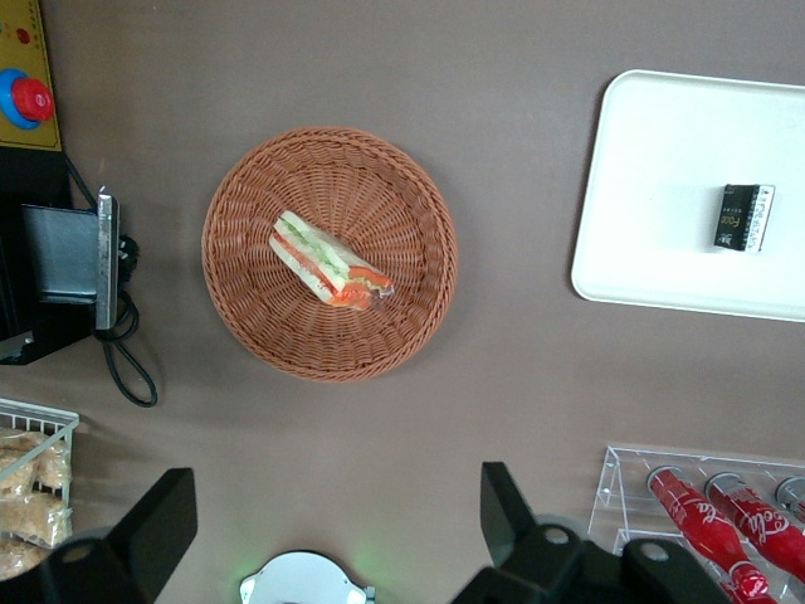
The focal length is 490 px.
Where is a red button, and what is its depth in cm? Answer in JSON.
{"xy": [25, 95], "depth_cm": 50.4}
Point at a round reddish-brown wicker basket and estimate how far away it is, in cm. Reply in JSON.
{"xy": [405, 308], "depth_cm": 60.8}
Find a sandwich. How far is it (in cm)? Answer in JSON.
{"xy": [326, 259], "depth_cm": 51.0}
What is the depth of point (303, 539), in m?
0.719
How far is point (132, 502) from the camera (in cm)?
71.2
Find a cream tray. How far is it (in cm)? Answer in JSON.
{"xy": [666, 189], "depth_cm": 57.5}
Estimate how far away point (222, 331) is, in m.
0.643
